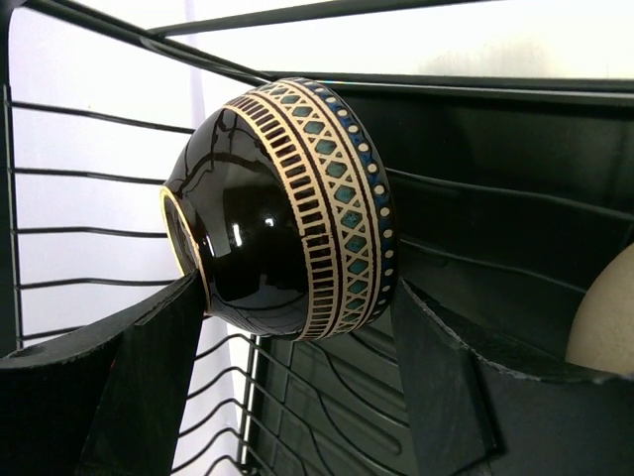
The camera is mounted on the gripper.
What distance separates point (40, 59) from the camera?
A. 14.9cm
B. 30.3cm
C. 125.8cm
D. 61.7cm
B
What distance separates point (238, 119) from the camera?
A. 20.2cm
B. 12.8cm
B
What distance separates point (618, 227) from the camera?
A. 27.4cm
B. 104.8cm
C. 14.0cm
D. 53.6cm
C
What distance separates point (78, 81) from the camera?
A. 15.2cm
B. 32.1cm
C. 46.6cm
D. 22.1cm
B
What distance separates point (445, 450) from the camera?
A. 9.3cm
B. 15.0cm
A
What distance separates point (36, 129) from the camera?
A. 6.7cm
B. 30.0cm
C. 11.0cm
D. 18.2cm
B
